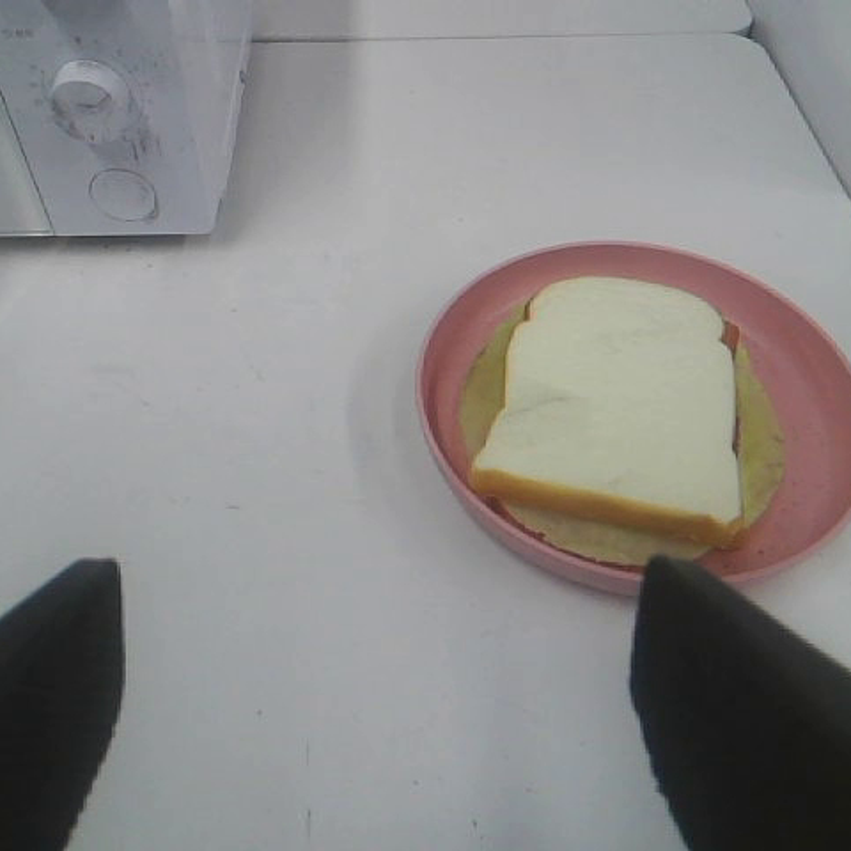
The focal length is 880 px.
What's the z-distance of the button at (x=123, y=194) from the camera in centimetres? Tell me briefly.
It's about 49.4 cm away.
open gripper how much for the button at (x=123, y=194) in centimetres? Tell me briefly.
3.5 cm or so.
